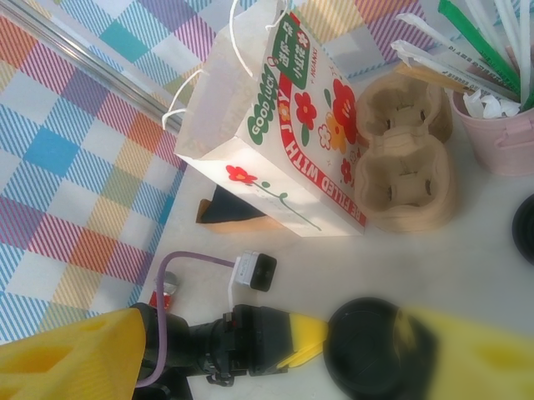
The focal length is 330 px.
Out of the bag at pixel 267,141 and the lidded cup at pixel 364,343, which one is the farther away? bag
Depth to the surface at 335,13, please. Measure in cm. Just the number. 56.1
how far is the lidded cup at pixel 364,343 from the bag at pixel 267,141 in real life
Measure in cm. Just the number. 20.8
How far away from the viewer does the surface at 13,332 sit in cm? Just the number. 66.0
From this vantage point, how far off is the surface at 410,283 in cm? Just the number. 40.7
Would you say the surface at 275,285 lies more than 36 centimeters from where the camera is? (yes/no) Yes
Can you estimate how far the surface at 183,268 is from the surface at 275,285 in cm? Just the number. 26.9
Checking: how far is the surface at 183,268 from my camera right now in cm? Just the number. 72.6
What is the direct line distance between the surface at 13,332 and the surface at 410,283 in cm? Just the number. 75.3
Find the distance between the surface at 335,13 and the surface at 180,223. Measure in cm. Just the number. 56.7
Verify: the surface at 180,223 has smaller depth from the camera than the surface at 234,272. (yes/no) No
